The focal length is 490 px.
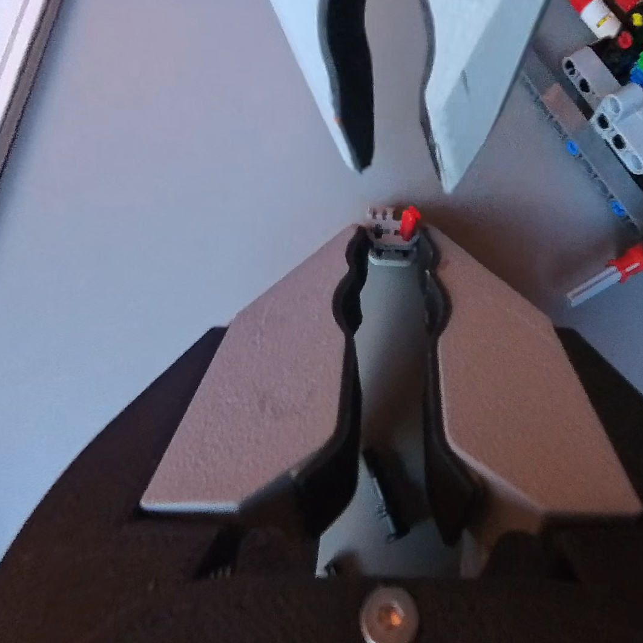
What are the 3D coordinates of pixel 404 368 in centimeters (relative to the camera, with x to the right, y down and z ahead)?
(2.6, 1.4, 14.4)

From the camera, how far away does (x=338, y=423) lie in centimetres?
7.7

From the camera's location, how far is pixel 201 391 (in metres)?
0.086

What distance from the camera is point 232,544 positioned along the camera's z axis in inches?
2.66

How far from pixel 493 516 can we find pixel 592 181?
0.120 meters

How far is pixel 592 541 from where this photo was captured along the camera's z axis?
0.059m

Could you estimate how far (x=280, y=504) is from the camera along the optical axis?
70 mm

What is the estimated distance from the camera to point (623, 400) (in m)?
0.074

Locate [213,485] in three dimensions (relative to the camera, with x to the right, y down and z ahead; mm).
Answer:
(-14, 22, 72)

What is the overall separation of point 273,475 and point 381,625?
24mm

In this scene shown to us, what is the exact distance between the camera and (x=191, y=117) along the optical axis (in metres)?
0.169

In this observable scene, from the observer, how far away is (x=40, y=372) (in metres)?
0.162

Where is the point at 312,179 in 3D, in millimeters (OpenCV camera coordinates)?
(-2, -47, 158)

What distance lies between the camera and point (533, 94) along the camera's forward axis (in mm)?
144
